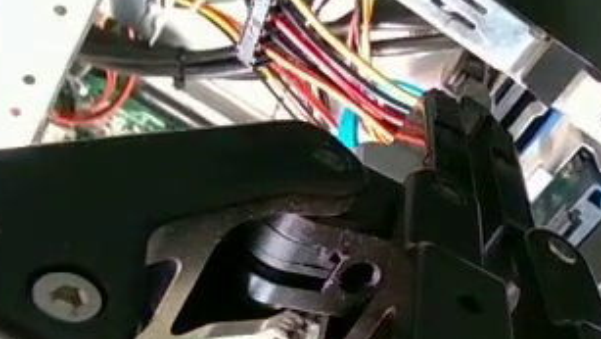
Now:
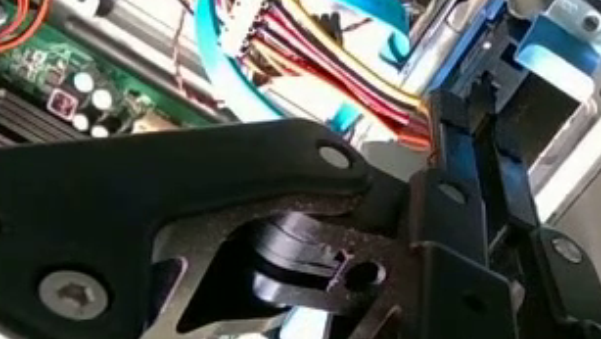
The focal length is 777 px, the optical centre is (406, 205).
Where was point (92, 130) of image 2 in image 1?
hidden
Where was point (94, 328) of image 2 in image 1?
on the gripper
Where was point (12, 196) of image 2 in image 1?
on the gripper
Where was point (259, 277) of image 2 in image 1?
on the gripper
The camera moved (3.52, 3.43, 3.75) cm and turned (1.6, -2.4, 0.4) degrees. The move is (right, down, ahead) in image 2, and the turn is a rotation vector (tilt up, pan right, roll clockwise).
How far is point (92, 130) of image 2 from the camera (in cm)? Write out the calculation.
Same point in image 1: hidden, so can't triangulate
Depth by eye ≈ 31.6 cm
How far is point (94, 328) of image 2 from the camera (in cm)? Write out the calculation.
Same point in image 1: it moves with the camera, so can't triangulate
Depth by eye ≈ 7.0 cm
